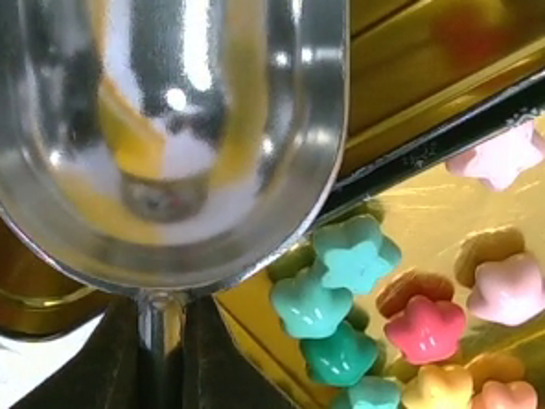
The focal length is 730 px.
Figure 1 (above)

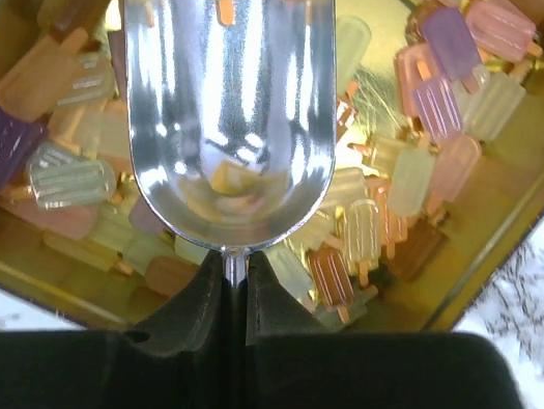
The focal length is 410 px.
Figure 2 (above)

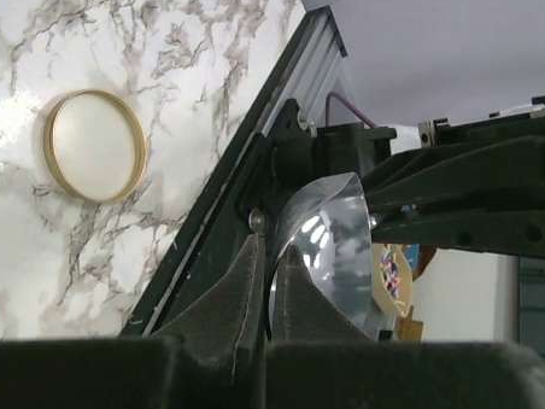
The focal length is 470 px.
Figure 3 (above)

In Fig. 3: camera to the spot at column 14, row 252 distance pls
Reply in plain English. The spot at column 14, row 252 has a depth from the camera of 314 millimeters.
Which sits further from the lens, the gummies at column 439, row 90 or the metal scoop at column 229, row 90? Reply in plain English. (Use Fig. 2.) Out of the metal scoop at column 229, row 90 and the gummies at column 439, row 90, the one further from the camera is the gummies.
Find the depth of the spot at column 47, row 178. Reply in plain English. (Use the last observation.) The spot at column 47, row 178 sits 335 millimeters from the camera.
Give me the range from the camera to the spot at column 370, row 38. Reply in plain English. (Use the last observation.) The camera sees the spot at column 370, row 38 at a depth of 753 millimeters.
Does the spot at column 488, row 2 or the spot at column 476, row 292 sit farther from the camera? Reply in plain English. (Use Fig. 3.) Between the spot at column 488, row 2 and the spot at column 476, row 292, the object deeper in the scene is the spot at column 476, row 292.
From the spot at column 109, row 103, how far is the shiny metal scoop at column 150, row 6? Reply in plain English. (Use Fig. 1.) The real-world distance between the spot at column 109, row 103 and the shiny metal scoop at column 150, row 6 is approximately 16 millimeters.
